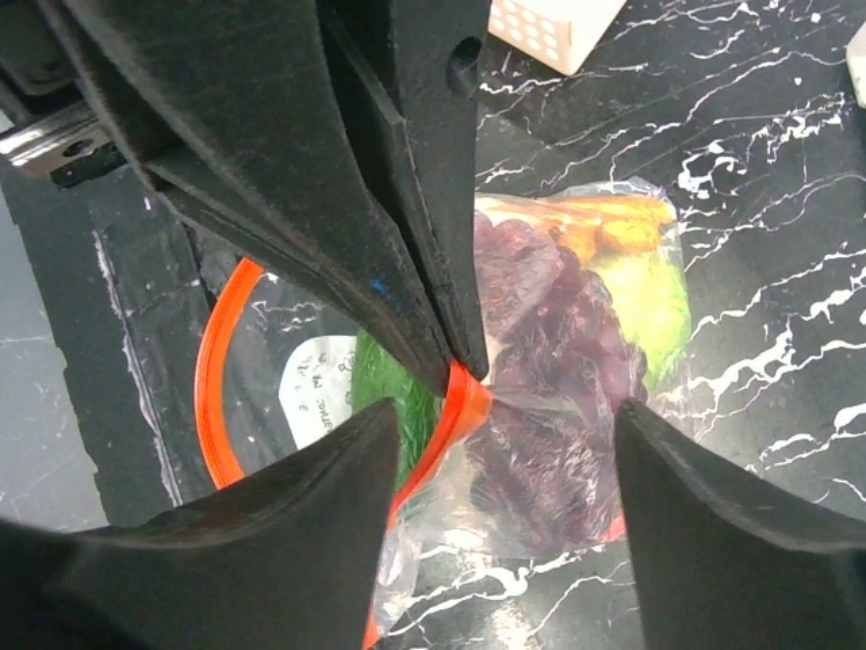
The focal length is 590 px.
**Sorting objects by depth in ascending order, with depth measured from the camera, which comes first, the green vegetable near (382, 379) or the white label near (318, 369)?**
the green vegetable

**Suppose the lens is sharp at the distance of the green vegetable near (382, 379). Is the white label near (318, 369) blurry from being in front of the focus or behind the focus?**
behind the focus

**Would pushing the green vegetable near (382, 379) toward the gripper mean moving it leftward in the camera's view?**
no

